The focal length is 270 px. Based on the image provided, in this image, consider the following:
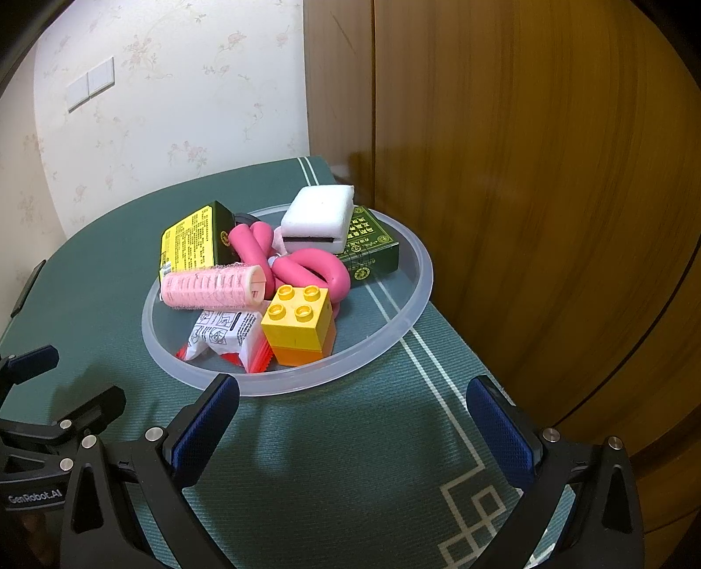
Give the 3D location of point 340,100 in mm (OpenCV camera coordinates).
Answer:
(-17, -302, 367)

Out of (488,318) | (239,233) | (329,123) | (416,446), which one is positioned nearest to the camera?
(416,446)

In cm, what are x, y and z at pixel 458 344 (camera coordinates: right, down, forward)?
(7.3, 4.0, 17.0)

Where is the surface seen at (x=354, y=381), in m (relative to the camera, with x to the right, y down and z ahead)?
(0.003, 0.058, 0.154)

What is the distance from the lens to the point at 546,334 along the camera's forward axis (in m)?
0.151

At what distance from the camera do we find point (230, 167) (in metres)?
0.615

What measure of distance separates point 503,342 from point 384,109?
0.895 feet

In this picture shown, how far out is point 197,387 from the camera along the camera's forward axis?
0.393ft

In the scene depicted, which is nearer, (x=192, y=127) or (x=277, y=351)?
(x=277, y=351)

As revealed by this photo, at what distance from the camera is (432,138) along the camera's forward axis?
0.207 m

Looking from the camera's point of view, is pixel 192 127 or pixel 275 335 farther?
pixel 192 127

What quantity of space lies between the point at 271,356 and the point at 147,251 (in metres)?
0.273

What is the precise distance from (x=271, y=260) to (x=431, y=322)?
12.4 cm

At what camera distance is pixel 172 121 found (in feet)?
1.558

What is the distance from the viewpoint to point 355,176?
1.311 feet

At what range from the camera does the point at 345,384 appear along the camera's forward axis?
15.2 centimetres

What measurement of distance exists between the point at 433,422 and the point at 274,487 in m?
0.093

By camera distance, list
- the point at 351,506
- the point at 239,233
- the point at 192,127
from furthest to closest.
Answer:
the point at 192,127 > the point at 239,233 > the point at 351,506

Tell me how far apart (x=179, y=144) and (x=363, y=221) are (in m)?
0.614

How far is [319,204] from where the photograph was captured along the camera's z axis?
0.665 ft

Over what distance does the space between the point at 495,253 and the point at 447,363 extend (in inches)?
3.65

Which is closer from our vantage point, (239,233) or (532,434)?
(532,434)

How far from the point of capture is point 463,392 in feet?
0.467
